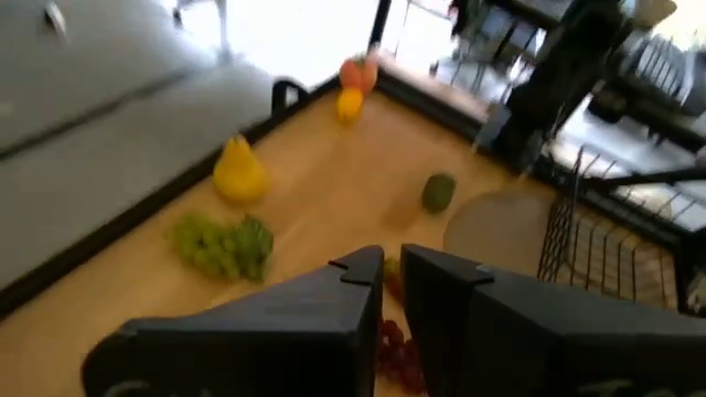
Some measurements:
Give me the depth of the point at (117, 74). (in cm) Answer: 189.0 cm
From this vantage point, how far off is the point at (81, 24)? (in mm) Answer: 2101 mm
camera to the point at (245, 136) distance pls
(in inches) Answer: 23.0 in
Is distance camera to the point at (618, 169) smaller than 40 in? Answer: yes
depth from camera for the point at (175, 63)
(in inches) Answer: 81.4 in
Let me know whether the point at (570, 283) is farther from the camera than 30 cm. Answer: yes
